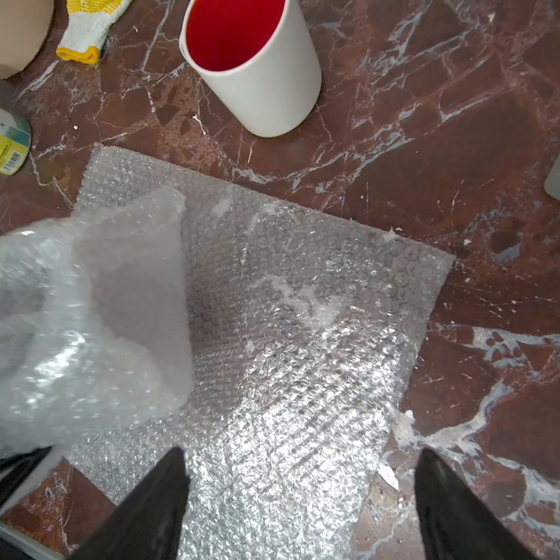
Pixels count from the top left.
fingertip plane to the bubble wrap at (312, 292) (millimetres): 163
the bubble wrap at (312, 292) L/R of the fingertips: right
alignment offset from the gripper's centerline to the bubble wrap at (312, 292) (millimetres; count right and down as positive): (11, 34)
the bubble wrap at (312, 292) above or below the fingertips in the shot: above
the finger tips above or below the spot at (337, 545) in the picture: above
